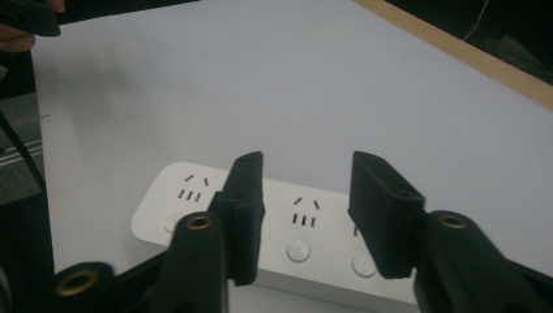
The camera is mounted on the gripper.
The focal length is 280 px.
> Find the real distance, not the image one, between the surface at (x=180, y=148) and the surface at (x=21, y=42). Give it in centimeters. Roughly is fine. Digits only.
19
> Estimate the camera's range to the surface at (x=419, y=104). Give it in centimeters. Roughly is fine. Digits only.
34
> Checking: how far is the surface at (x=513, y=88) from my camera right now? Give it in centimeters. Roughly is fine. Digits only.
37
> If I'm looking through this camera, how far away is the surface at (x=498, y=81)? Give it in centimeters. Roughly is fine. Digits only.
38
